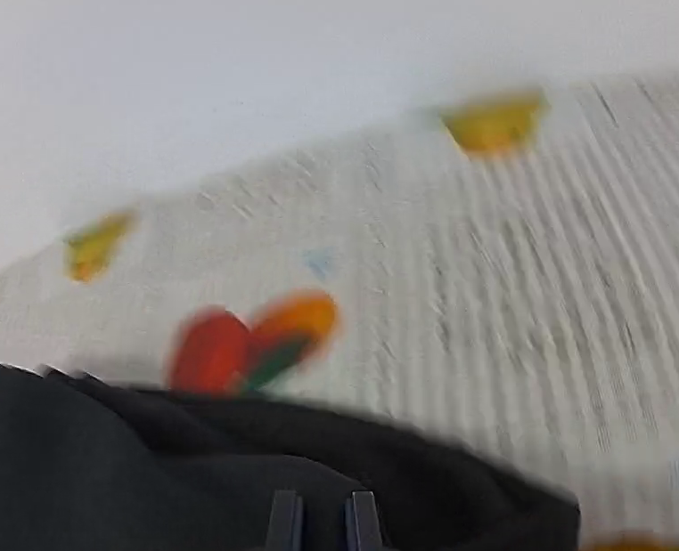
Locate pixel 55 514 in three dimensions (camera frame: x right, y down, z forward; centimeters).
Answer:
(-10.3, 8.2, 16.7)

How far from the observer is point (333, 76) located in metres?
0.286

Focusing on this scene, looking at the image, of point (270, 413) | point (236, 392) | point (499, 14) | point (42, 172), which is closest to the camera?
point (270, 413)

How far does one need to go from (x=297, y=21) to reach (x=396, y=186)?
100mm

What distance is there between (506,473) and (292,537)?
0.081m

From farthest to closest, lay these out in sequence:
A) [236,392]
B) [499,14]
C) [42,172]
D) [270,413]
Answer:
[42,172] → [499,14] → [236,392] → [270,413]

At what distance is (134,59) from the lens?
0.901ft

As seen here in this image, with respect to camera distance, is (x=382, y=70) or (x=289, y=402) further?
(x=382, y=70)

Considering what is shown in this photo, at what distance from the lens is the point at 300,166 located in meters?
0.314

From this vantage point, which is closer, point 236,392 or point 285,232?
point 236,392

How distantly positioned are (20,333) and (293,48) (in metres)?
0.246

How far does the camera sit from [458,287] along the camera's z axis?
0.218 meters

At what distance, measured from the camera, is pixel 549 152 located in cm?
24.9

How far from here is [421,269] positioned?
23.1 centimetres

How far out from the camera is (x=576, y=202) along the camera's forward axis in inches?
8.80

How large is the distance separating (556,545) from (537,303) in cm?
9.6

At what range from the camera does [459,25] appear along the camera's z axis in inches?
10.27

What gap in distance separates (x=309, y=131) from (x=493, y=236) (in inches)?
5.21

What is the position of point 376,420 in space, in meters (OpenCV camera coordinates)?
(0.013, 0.049, 0.183)

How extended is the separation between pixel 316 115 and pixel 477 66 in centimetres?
9.2

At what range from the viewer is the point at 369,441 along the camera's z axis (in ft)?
0.568

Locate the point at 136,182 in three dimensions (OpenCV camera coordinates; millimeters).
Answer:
(-128, -63, 336)

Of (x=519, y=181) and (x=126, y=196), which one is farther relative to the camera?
(x=126, y=196)
